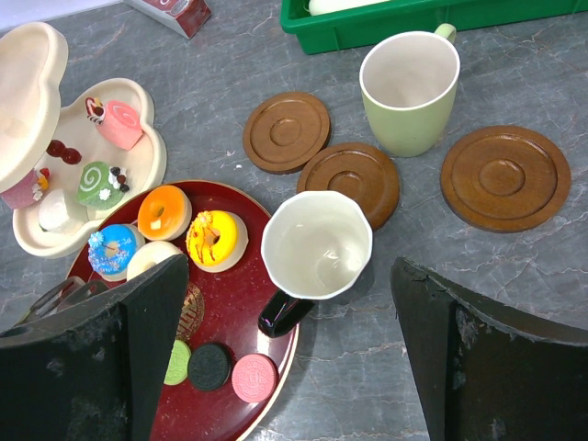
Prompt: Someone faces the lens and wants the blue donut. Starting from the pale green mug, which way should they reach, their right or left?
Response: right

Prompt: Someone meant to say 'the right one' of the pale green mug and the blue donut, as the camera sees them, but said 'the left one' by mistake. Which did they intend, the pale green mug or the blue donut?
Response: the pale green mug

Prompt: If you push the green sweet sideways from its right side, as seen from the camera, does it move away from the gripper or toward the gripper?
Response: away from the gripper

